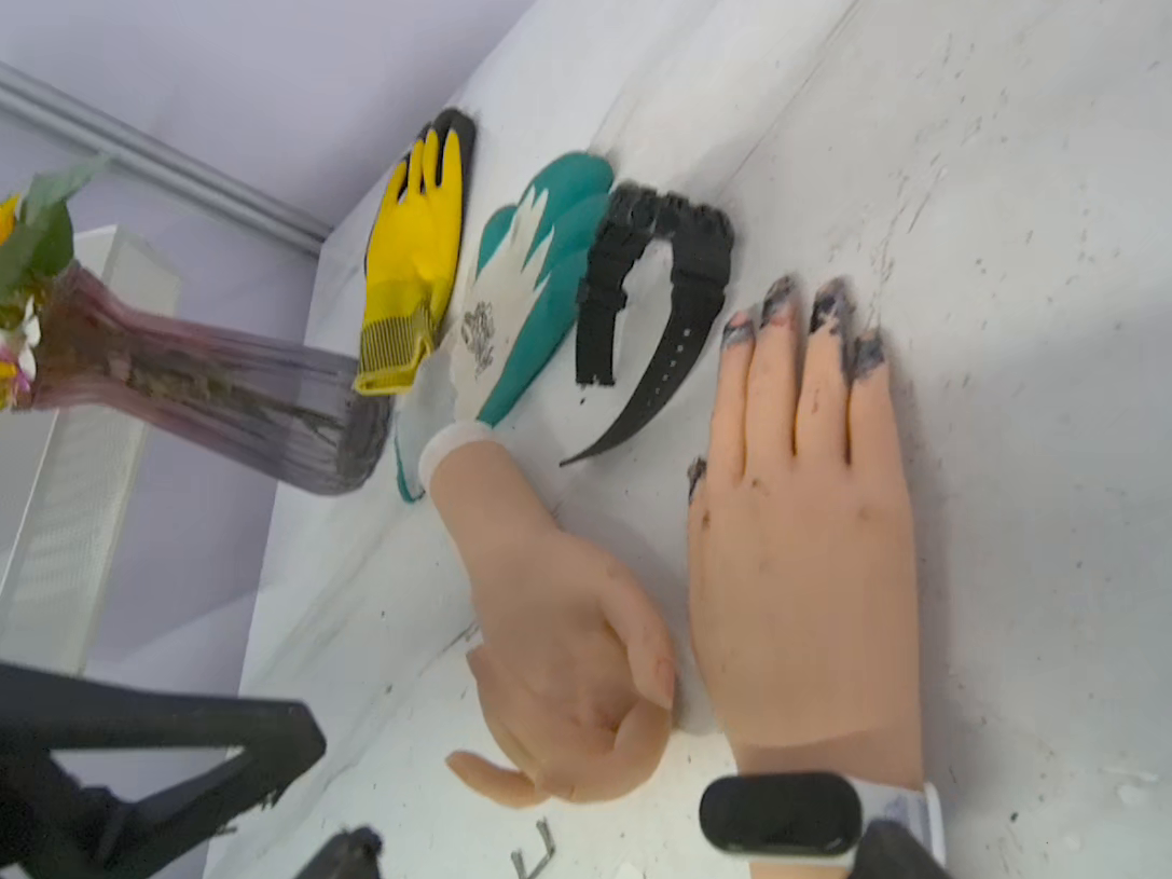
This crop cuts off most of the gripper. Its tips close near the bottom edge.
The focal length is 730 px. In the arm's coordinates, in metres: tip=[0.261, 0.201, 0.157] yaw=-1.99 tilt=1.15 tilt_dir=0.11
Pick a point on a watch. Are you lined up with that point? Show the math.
Watch: pixel (785, 813)
Where the gripper would land if it went straight down: (1040, 848)
Gap right in the picture ≈ -0.039 m
Gap up in the picture ≈ 0.007 m
Picture right, in the arm's axes = (cos(yaw), sin(yaw)) = (cos(-1.99), sin(-1.99)) = (-0.407, -0.913)
Picture up, in the arm's axes = (-sin(yaw), cos(yaw)) = (0.913, -0.407)
Move = gap right · picture right + gap up · picture up = -0.039 · (-0.407, -0.913) + 0.007 · (0.913, -0.407) = (0.022, 0.033) m
New position = tip + move = (0.261, 0.201) + (0.022, 0.033) = (0.283, 0.234) m
Length of the move = √(0.022² + 0.033²) = 0.040 m
Lined up (within 0.02 m)? 0.040 ≥ 0.02, so no
